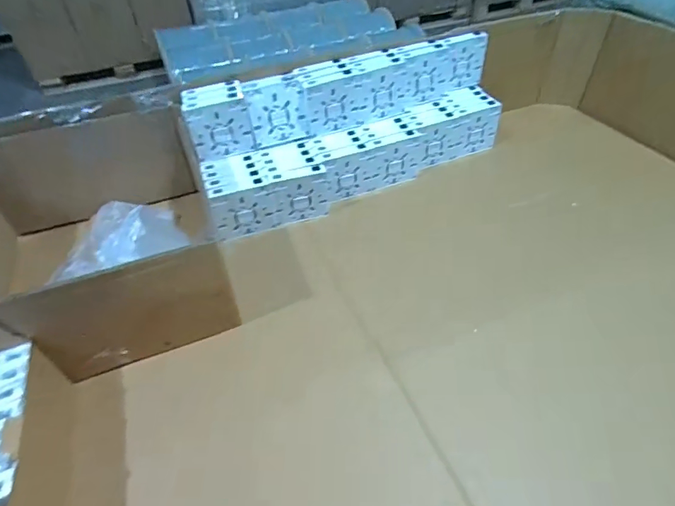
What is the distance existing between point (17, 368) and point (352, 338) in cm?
34.9

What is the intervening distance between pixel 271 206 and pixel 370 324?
0.779 feet

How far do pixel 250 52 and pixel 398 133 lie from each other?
2.08 meters

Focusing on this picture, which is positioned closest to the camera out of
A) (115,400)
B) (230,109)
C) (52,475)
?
(52,475)

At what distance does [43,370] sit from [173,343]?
131mm

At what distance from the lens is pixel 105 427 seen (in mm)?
472

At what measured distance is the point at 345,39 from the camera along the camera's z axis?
102.82 inches

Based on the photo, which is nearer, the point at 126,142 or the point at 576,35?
the point at 126,142

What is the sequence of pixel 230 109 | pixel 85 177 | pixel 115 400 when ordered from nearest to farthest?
pixel 115 400 → pixel 230 109 → pixel 85 177

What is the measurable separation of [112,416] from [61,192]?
1.311 feet

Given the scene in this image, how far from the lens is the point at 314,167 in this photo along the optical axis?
647 millimetres

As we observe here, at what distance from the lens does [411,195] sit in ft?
2.38

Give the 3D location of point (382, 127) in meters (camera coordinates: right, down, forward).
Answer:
(0.074, -0.208, 0.721)

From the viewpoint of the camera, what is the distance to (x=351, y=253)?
0.63 meters

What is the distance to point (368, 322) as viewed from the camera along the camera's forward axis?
1.807 ft

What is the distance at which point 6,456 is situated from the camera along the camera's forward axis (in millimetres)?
350

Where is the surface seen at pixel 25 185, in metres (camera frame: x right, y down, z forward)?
(-0.474, -0.103, 0.661)

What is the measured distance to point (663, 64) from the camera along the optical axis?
72.9cm

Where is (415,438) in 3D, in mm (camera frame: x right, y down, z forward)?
(81, 192, 448)

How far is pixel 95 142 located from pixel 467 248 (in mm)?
600

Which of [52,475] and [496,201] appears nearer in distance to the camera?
[52,475]

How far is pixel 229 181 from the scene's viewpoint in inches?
24.79

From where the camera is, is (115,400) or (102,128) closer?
(115,400)
